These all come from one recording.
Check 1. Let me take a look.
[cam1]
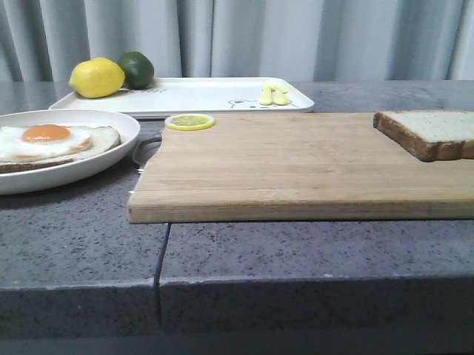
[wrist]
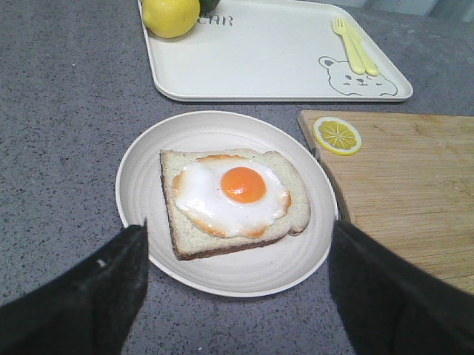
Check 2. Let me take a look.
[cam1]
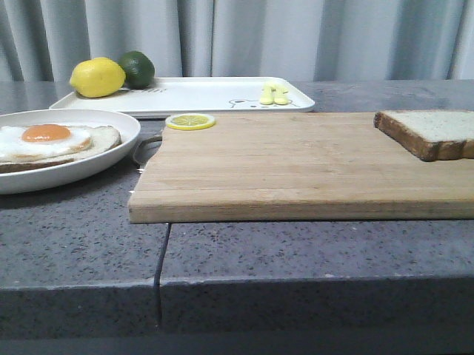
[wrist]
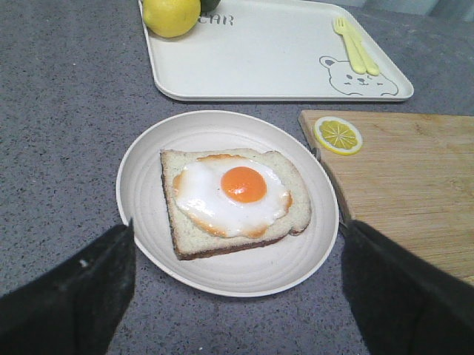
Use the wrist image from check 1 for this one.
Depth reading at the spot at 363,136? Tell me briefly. The depth is 44.9cm.
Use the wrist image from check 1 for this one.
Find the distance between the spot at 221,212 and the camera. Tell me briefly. The spot at 221,212 sits about 30.8cm away.
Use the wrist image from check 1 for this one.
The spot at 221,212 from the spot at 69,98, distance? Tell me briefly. Roughly 21.4cm in a straight line.
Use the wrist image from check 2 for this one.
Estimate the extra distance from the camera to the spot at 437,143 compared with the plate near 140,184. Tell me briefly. 14.3cm farther.
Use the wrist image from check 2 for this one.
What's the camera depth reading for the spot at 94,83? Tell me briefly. I'd say 41.1cm.
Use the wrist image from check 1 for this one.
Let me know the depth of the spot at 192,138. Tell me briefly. Roughly 37.9cm.
